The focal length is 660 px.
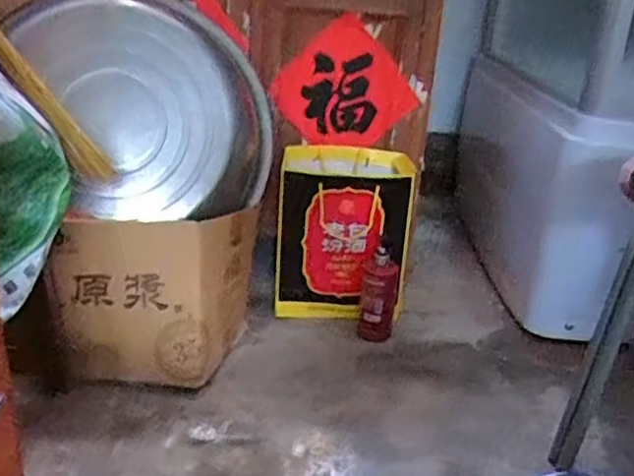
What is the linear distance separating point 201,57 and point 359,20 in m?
0.30

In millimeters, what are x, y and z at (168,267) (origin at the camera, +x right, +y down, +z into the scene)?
(-228, 45, 1035)

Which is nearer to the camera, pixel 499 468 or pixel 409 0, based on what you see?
pixel 499 468

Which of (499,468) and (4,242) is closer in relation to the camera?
(4,242)

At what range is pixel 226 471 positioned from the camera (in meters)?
0.95

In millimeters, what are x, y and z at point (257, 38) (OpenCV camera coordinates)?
(-111, -370, 1238)

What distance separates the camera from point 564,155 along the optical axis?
3.794ft

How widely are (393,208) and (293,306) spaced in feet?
0.90

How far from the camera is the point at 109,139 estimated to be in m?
1.06

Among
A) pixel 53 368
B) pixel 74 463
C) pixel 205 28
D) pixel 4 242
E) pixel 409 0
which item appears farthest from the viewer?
pixel 409 0

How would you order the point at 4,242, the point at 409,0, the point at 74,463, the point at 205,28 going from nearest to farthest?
1. the point at 4,242
2. the point at 74,463
3. the point at 205,28
4. the point at 409,0

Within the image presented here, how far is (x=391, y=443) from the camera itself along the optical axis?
3.313ft

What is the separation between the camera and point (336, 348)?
1.24 metres

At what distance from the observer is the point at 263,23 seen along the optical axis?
47.43 inches

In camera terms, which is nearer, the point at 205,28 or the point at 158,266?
the point at 158,266

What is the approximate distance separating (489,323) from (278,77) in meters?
0.64

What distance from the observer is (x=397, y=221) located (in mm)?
1262

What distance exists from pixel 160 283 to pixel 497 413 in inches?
23.21

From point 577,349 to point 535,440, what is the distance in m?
0.30

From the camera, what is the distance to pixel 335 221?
4.039 ft

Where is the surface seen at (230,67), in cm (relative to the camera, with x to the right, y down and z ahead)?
(-15.5, -30.6, 120.0)

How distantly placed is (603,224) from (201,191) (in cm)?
67.0

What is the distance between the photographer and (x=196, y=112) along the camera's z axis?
109.6 centimetres
